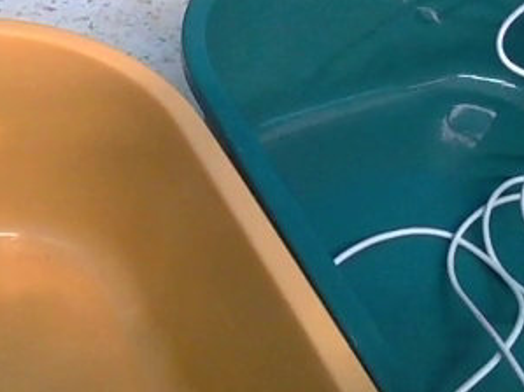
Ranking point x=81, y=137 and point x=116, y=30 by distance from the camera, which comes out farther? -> It's point x=116, y=30.
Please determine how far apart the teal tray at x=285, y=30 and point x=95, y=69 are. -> approx 73 mm
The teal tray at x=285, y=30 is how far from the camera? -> It's roughly 202 mm from the lens.
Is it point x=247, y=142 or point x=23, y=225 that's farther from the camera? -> The farther one is point x=23, y=225.
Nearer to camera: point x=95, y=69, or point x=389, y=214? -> Closer: point x=95, y=69
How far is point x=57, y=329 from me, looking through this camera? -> Maybe 171 mm.
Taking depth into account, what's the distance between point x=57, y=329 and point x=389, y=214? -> Looks like 103 mm.
